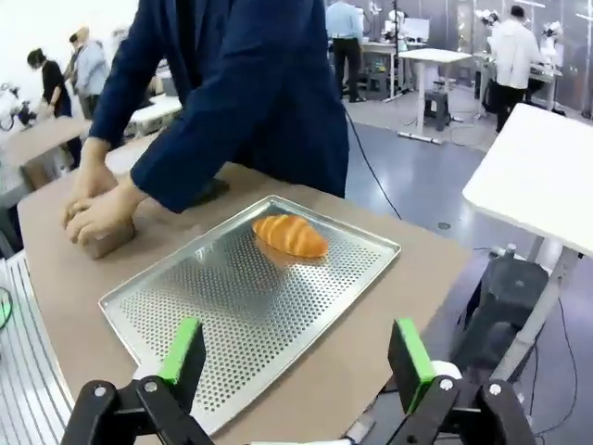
Quick check: width of the bread at <289, 234>? No need to be exact. Spell it out.

six centimetres

how far away is the perforated metal tray at <264, 301> from the camera in this shot
No need to be exact. Spell it out.

forty-seven centimetres

What's the distance from my viewpoint to the bread at <289, 234>? No need to be exact. Spell it out.

fifty-three centimetres

